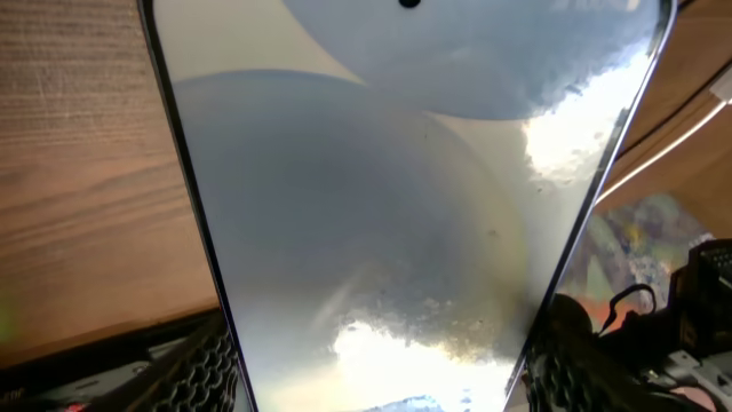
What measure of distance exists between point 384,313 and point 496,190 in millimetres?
36

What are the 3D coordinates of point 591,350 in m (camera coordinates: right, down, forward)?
(0.046, 0.030, 0.076)

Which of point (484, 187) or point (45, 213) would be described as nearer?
point (484, 187)

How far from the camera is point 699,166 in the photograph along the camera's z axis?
689mm

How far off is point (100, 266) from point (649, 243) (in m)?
1.02

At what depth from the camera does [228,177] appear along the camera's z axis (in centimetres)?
6.3

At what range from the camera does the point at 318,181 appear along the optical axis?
0.06 m

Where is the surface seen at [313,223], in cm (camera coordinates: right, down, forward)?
(-1.0, 0.3, 6.9)

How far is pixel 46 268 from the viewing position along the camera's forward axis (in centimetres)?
21.1

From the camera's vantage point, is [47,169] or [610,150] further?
[47,169]

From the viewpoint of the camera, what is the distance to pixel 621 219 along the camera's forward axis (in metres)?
0.89

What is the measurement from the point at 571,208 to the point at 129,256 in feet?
0.83

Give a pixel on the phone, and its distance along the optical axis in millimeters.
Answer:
[366, 252], 73 millimeters

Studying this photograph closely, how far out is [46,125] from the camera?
14.7cm

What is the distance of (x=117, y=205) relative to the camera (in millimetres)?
195

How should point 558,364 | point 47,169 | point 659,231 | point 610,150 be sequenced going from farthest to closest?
point 659,231
point 47,169
point 558,364
point 610,150

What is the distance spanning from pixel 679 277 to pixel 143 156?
0.42m

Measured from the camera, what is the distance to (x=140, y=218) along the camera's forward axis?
21.0cm
